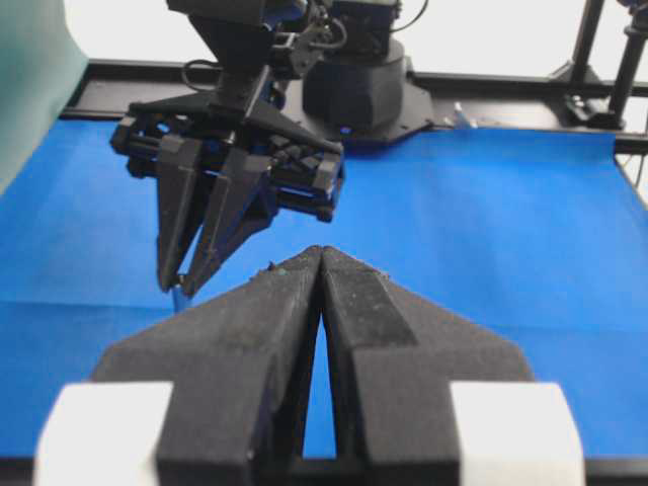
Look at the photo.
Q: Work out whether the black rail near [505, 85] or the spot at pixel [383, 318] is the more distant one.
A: the black rail near [505, 85]
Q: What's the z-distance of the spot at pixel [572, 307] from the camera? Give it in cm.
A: 54.1 cm
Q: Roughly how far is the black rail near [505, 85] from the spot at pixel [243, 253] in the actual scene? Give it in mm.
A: 490 mm
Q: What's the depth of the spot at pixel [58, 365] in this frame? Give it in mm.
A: 472 mm
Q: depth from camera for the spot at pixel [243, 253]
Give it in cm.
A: 58.5 cm
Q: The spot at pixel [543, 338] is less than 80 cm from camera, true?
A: yes
